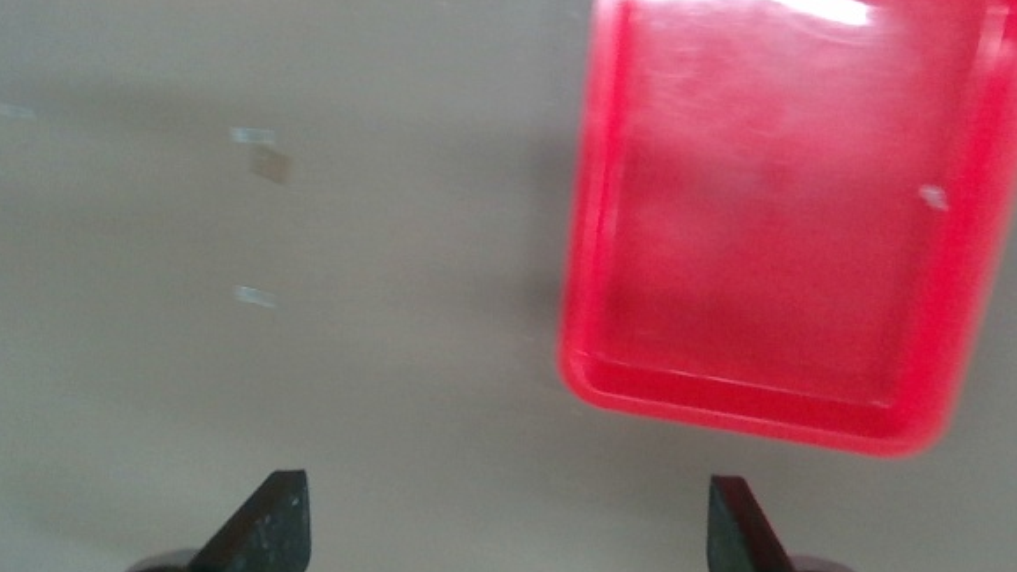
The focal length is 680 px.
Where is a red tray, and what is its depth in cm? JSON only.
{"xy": [815, 90], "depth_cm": 43.6}
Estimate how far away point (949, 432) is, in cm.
48.2
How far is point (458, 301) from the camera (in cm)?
52.3
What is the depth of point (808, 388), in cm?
49.0
